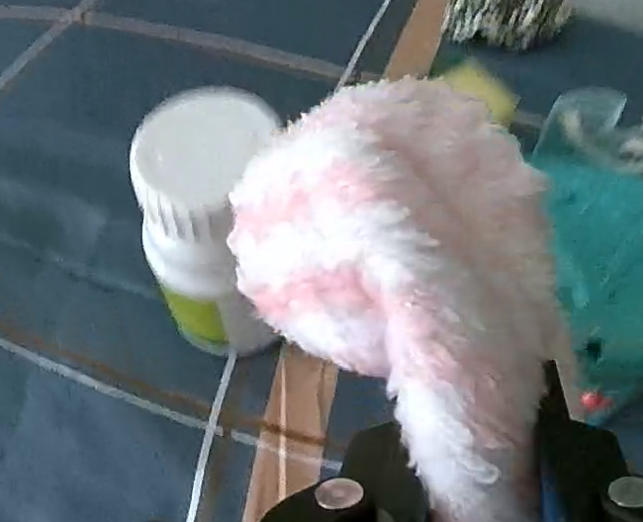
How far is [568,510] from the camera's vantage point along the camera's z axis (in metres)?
0.071

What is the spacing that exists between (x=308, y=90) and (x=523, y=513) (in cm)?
29.4

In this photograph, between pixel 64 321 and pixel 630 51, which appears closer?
pixel 64 321

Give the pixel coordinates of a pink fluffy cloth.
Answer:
[418,255]

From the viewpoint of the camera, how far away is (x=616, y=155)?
8.37 inches

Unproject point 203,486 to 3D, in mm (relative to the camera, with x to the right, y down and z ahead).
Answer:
(-49, 86, 222)

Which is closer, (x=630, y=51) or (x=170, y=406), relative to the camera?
(x=170, y=406)

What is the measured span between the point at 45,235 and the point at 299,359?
140mm

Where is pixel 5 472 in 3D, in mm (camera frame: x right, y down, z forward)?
(-136, 86, 218)

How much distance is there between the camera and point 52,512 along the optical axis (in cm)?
21.2

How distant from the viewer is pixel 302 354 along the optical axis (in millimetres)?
255

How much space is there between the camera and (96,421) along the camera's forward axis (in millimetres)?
234

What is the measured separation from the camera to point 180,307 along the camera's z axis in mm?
225

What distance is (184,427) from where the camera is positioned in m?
0.236

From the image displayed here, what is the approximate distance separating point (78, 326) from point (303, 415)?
0.354ft

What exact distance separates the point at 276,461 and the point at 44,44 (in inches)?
11.81

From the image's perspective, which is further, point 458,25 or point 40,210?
point 458,25

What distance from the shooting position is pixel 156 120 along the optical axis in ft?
0.627
